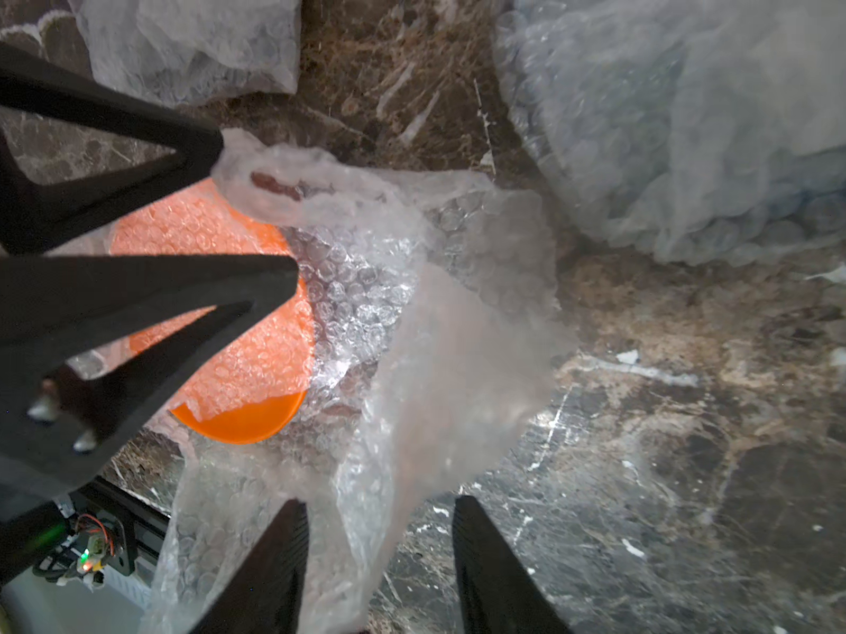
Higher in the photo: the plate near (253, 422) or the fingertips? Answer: the plate near (253, 422)
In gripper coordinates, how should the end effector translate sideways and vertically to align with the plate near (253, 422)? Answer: 8 centimeters to the left, then 6 centimeters down
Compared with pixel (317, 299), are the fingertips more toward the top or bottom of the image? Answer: bottom
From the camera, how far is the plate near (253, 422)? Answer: 21 centimeters
